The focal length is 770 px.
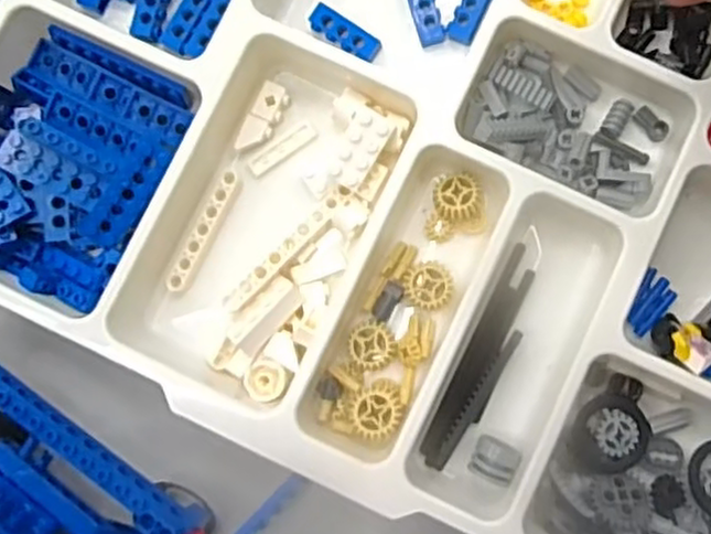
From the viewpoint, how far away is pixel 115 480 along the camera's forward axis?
0.956 feet

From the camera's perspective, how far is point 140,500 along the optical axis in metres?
0.290

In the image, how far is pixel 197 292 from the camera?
0.343 meters

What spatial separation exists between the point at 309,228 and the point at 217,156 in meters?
0.055

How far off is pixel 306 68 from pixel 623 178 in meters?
0.144

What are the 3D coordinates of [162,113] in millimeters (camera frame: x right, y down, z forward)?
(-80, -66, 332)

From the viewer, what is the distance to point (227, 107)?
1.094 ft

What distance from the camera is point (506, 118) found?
0.308 metres

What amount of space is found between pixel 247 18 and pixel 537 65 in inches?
4.75

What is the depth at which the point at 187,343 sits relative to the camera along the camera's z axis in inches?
13.56

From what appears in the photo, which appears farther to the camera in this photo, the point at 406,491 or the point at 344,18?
the point at 344,18

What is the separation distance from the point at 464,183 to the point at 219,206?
104mm

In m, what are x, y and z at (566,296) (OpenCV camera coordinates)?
(0.089, 0.012, 0.316)

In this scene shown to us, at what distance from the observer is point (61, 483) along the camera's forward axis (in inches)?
12.34

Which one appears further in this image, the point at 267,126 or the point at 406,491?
the point at 267,126

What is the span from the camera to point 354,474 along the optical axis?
298 millimetres

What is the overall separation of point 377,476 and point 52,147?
18.7 centimetres

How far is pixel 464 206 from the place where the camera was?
0.311m

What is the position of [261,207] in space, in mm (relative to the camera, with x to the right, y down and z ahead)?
(-40, -27, 343)

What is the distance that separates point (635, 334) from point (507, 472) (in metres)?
0.077

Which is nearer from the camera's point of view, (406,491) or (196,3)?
(406,491)
